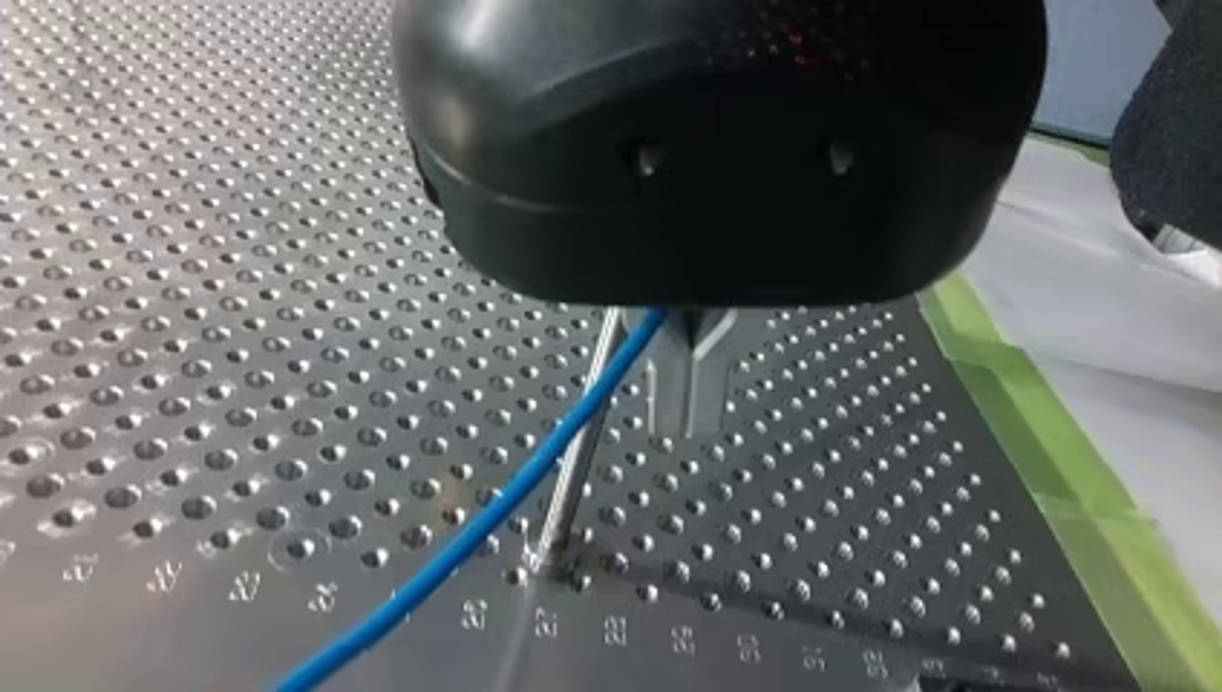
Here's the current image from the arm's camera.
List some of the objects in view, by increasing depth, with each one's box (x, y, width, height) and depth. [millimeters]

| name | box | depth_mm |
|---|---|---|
| metal rod | [533, 309, 92, 259] | 246 |
| green tape | [922, 274, 300, 418] | 315 |

